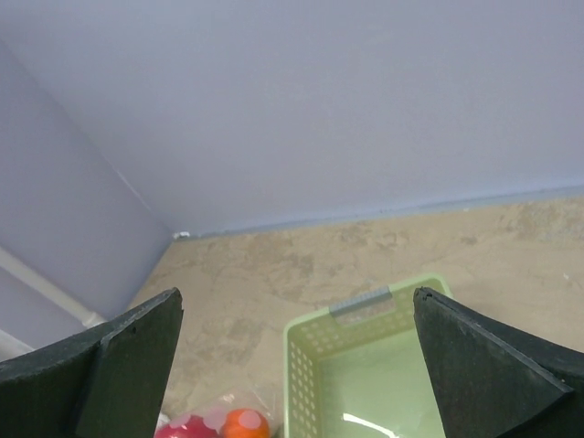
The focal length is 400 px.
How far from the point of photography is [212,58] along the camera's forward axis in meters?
0.636

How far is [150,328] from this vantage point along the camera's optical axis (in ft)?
0.378

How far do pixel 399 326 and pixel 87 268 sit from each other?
665mm

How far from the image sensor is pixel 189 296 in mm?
800

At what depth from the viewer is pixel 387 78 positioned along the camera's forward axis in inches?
22.12

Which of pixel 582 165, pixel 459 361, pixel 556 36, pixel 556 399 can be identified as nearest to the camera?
pixel 556 399

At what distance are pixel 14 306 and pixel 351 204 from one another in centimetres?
64.6

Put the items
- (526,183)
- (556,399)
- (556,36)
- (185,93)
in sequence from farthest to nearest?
(185,93)
(526,183)
(556,36)
(556,399)

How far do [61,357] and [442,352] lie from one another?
0.321 feet

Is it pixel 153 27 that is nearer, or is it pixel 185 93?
pixel 153 27

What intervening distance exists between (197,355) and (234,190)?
33.7 cm

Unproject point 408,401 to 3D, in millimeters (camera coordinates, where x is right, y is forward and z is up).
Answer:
(136, 451, -212)

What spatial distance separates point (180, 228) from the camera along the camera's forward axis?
100.8 cm

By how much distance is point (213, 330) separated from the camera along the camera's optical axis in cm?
69.4

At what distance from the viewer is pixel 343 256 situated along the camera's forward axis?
67.9 cm

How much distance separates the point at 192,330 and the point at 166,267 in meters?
0.251

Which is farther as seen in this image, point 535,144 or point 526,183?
point 526,183

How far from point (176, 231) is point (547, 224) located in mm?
812

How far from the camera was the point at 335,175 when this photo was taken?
0.720 m

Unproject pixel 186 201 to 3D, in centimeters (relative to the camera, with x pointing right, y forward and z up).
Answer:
(-24.2, 92.1, 4.0)

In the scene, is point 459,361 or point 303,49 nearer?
point 459,361

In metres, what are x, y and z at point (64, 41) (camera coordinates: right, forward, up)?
(-0.401, 0.708, 0.313)

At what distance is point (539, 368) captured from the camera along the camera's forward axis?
0.069m
